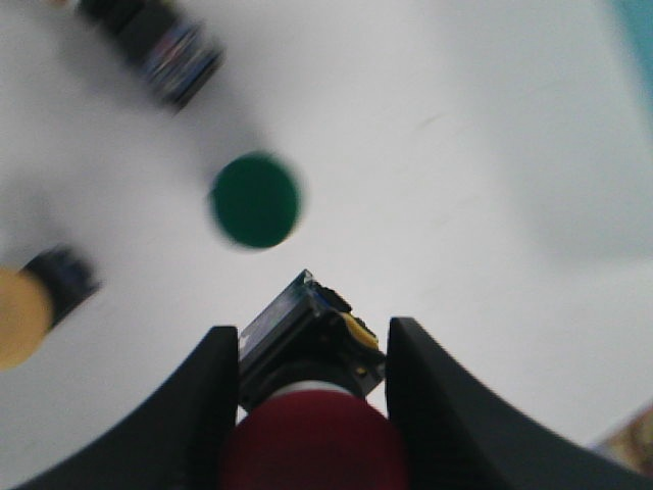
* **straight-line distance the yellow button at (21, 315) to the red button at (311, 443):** 148 mm.
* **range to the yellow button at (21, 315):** 191 mm.
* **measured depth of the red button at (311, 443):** 95 mm.
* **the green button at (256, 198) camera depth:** 205 mm.
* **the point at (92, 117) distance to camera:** 264 mm.
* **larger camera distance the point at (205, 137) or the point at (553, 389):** The point at (553, 389).
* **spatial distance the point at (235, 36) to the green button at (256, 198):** 114 mm.
